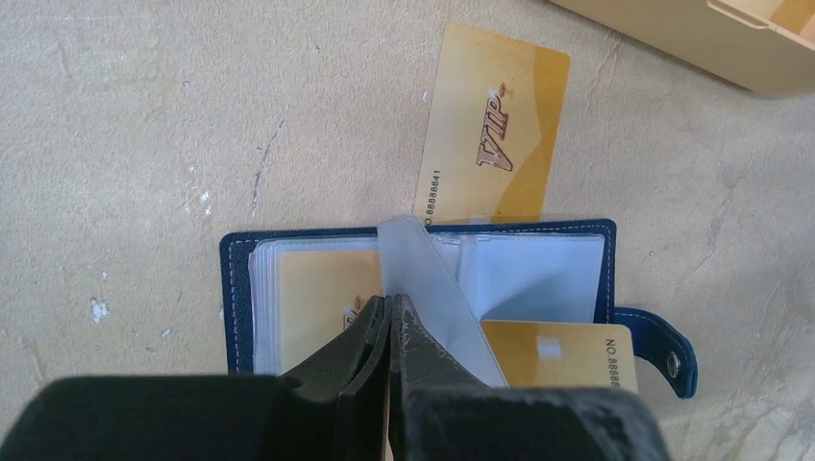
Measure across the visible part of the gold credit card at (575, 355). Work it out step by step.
Physical size ≈ 4.7 cm
Edge pixels: (494, 352), (633, 358)
Apparent size = √((633 − 494)² + (358 − 352)²) = 139 px
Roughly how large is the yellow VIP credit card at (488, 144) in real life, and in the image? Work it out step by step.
Physical size ≈ 7.2 cm
Edge pixels: (475, 219), (509, 38)
Apparent size = √((509 − 475)² + (219 − 38)²) = 184 px
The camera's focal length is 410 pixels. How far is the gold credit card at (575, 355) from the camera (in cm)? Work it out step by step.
Depth = focal length × physical size ÷ apparent size = 410 × 4.7 ÷ 139 = 13.9 cm
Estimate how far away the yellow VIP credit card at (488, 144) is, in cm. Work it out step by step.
Depth = focal length × physical size ÷ apparent size = 410 × 7.2 ÷ 184 = 16.0 cm
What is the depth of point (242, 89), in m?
0.143
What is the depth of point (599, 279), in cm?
17.6
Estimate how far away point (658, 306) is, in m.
0.192
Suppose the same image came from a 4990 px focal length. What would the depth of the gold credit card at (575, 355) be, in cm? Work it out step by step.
Depth = focal length × physical size ÷ apparent size = 4990 × 4.7 ÷ 139 = 168.7 cm
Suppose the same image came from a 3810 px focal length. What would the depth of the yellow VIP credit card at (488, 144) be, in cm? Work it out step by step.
Depth = focal length × physical size ÷ apparent size = 3810 × 7.2 ÷ 184 = 149.1 cm
